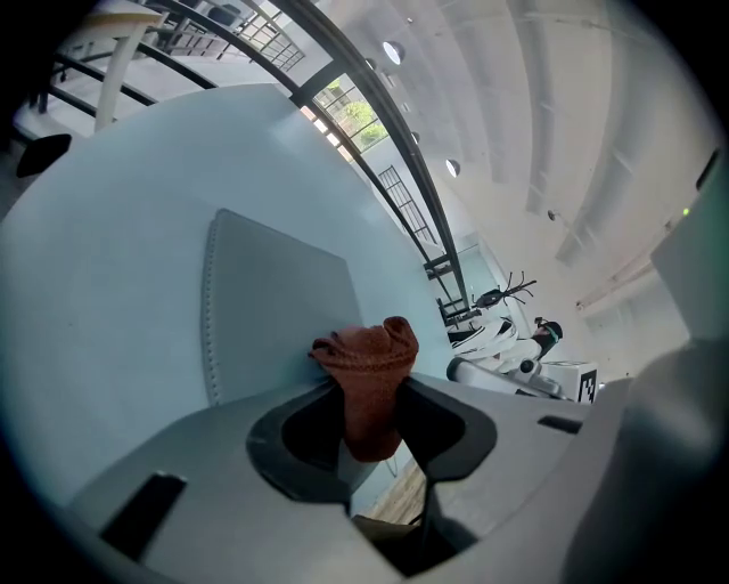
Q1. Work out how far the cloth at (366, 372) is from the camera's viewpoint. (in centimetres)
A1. 8.0

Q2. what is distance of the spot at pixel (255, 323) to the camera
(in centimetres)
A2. 9.1

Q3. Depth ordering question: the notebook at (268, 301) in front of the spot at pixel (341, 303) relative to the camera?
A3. Yes

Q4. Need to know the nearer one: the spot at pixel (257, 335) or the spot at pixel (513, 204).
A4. spot at pixel (257, 335)

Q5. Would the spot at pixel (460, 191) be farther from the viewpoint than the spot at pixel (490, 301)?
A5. Yes

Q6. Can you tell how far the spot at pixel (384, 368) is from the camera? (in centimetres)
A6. 8.1

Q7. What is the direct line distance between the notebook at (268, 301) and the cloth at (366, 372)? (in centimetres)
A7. 7.6

